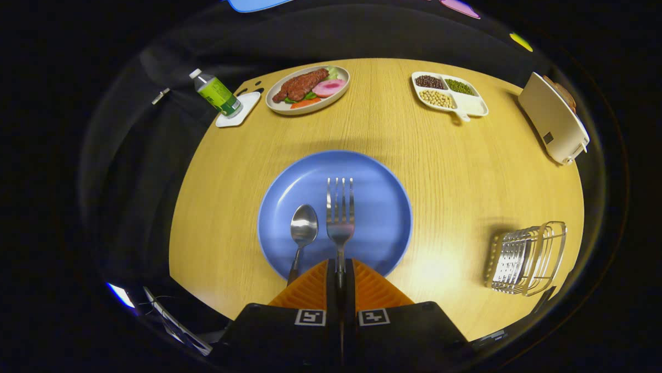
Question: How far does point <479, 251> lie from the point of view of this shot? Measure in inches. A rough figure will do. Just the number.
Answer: 6

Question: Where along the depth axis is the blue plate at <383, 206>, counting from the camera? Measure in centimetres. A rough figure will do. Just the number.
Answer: 22

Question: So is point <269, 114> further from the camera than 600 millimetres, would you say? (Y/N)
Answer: N.

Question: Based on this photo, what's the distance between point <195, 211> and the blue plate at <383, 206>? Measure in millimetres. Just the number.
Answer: 409

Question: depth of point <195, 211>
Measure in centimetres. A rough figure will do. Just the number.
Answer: 34

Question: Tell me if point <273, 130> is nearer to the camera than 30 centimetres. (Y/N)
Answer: N.

